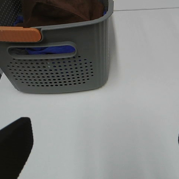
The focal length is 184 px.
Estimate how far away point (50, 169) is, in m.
0.336
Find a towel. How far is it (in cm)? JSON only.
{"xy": [59, 9], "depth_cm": 45.4}
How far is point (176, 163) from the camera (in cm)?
33.5
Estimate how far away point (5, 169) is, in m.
0.090
